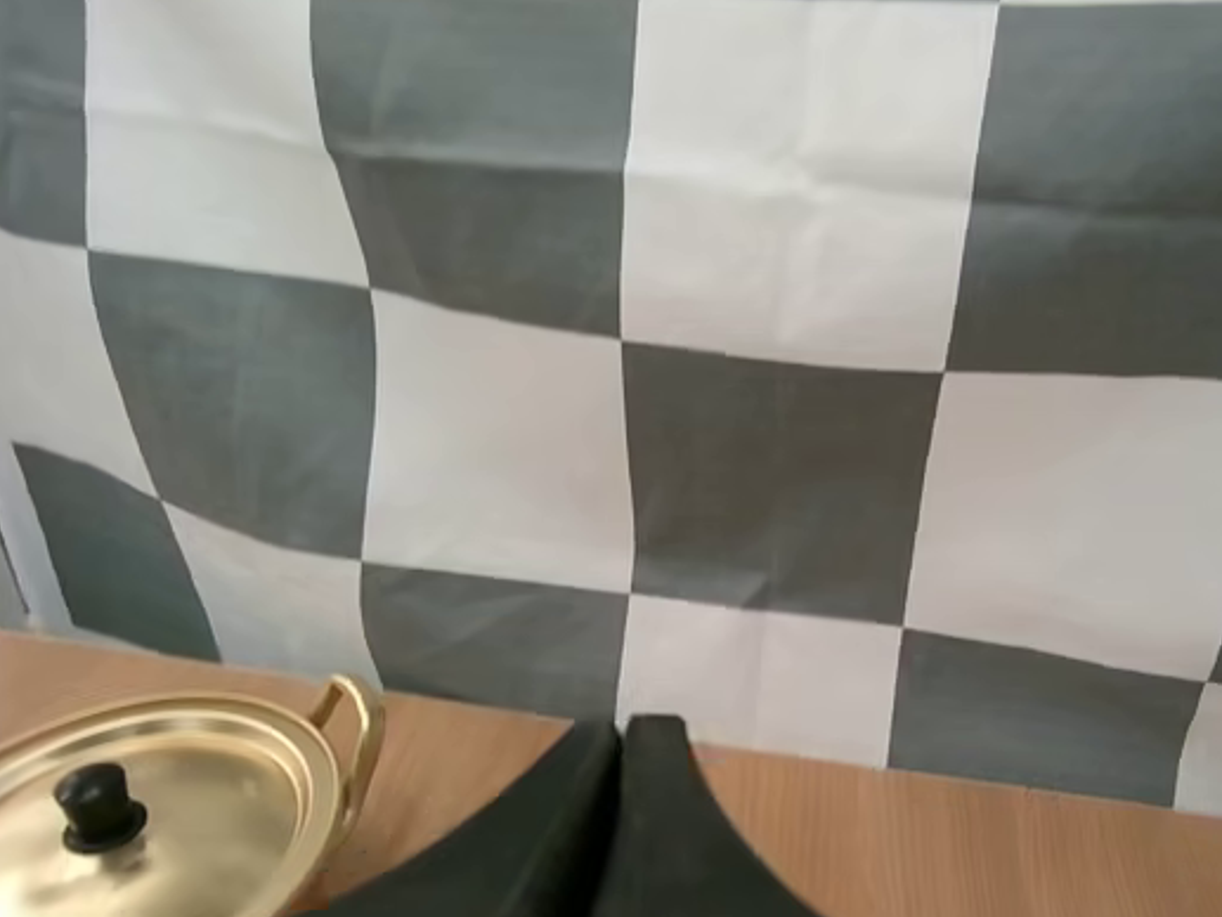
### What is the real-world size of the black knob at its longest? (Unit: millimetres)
33

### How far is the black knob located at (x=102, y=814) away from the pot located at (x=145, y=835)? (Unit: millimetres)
19

